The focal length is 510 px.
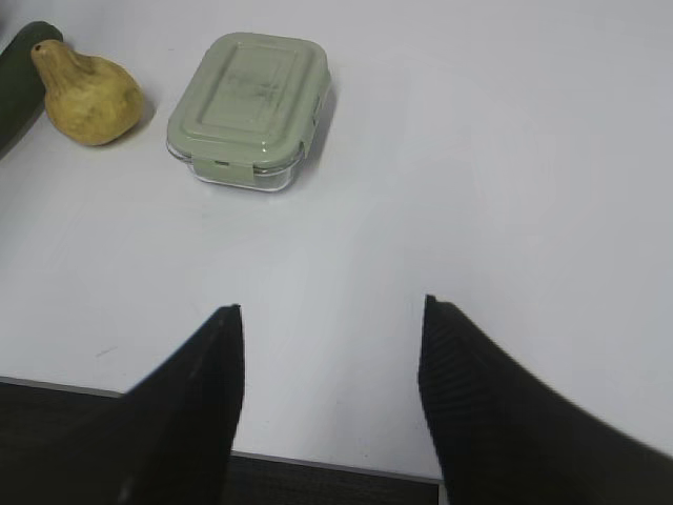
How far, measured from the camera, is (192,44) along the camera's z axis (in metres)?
0.521

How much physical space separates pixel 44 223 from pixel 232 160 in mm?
163

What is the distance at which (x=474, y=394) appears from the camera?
86mm

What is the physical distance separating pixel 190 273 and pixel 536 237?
261 millimetres

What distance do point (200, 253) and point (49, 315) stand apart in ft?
0.355

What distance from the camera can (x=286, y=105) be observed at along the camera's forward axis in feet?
1.271

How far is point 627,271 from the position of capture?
0.378 m

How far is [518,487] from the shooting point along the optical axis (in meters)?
0.066

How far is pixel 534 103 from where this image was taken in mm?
474

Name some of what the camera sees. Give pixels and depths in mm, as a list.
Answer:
- lunch box (250, 108): 387 mm
- pear (89, 95): 405 mm

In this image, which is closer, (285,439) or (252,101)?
(285,439)

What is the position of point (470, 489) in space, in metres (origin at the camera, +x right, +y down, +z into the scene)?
(0.022, 0.044, 0.088)

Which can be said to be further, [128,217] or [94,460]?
[128,217]

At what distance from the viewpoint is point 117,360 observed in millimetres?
342

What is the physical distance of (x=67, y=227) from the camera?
1.314ft

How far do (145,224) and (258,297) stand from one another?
11.2 cm

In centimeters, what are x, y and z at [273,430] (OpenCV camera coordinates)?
(-4.0, 12.1, 31.7)

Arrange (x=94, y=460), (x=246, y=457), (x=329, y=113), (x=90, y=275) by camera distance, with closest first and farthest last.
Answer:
(x=94, y=460), (x=246, y=457), (x=90, y=275), (x=329, y=113)
